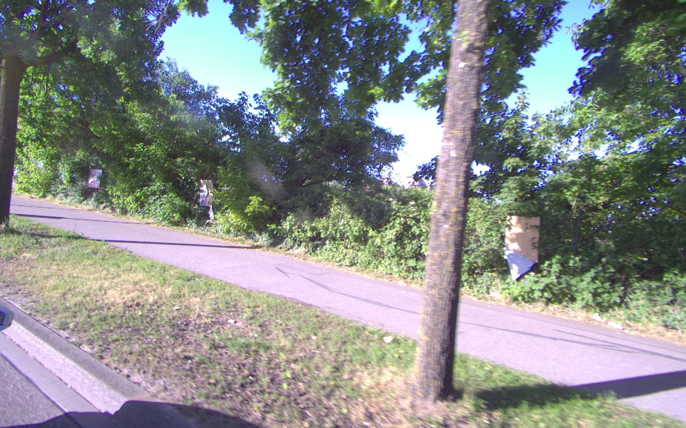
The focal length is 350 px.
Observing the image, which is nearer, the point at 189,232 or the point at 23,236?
the point at 23,236

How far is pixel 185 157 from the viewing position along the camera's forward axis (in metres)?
13.2

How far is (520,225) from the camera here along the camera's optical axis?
7.08m

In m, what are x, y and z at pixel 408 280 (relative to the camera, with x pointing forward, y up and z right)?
(7.87, -1.23, 1.42)

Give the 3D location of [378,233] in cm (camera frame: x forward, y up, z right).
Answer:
(867, -23, 83)

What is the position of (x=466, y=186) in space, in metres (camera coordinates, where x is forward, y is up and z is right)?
(2.62, 0.27, 0.91)

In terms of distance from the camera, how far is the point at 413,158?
11.7 meters

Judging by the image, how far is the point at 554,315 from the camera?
6307 mm

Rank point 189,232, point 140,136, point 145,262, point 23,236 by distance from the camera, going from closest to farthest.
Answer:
point 145,262 → point 23,236 → point 189,232 → point 140,136

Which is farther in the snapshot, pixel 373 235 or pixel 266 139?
pixel 266 139

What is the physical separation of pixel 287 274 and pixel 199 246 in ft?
11.0

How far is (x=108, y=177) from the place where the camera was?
601 inches

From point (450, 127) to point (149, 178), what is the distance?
13.8 m

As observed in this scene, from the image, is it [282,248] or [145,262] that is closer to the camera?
[145,262]

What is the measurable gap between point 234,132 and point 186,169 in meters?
2.15

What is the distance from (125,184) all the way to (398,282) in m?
11.3

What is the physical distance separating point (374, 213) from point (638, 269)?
565 cm

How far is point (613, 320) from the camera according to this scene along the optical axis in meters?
6.09

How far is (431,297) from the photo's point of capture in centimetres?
675

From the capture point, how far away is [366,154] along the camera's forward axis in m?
11.0

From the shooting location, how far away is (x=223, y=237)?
36.6ft

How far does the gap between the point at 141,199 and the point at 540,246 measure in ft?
44.2

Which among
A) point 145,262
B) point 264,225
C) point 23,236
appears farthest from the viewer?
point 264,225
